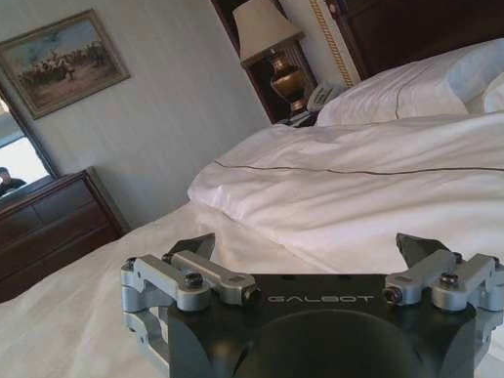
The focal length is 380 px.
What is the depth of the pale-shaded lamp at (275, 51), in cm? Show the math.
Physical size ≈ 57.6 cm
Edges: (234, 10), (303, 79)
Size in the image = sqrt((303 - 234)^2 + (79 - 10)^2) = 98 px
Distance from the camera = focal length * physical size / size in the image = 380 * 57.6 / 98 = 223.3 cm
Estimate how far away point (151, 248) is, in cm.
104.5
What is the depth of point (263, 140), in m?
1.45
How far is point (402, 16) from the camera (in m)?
1.56
